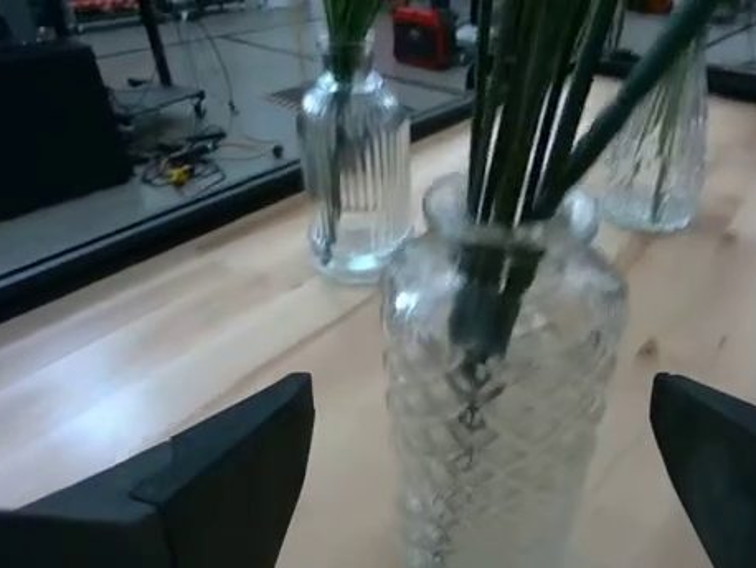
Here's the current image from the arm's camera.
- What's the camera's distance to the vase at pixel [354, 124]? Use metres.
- Around 0.276 metres.
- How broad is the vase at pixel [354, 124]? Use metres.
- 0.059 metres or so.
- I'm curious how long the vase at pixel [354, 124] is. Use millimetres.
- It's about 127 millimetres long.
